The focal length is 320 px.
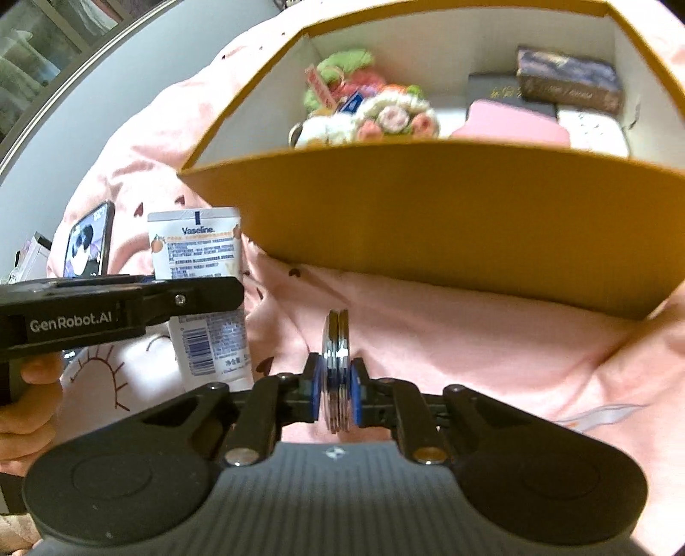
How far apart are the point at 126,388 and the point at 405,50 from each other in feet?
1.175

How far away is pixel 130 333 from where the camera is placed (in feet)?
0.355

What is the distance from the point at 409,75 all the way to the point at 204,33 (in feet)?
5.527

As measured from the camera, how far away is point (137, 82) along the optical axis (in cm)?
102.9

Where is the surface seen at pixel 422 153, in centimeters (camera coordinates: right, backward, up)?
(3.1, -10.3, 4.8)

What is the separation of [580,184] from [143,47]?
5.685ft

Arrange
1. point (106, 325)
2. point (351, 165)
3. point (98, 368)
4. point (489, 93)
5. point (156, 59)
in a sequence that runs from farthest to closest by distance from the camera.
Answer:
point (156, 59)
point (489, 93)
point (98, 368)
point (351, 165)
point (106, 325)

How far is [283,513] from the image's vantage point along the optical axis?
4.2 cm

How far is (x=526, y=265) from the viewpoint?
13.6cm

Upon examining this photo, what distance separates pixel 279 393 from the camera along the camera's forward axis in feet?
0.305

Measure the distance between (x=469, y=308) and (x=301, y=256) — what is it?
0.128m

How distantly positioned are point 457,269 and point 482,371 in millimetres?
62

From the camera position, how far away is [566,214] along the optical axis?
3.75 inches

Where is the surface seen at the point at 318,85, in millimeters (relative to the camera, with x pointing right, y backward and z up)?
(-16, -258, 190)

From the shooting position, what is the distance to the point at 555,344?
0.489 feet

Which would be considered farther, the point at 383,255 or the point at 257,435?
the point at 383,255

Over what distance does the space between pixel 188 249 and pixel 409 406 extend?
14.3cm

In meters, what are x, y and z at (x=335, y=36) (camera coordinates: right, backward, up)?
(0.000, -0.243, 0.247)

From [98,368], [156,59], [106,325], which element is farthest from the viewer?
[156,59]

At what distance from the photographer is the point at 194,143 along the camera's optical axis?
0.971 ft

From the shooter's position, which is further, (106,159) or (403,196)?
(106,159)

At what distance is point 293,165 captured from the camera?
0.139m
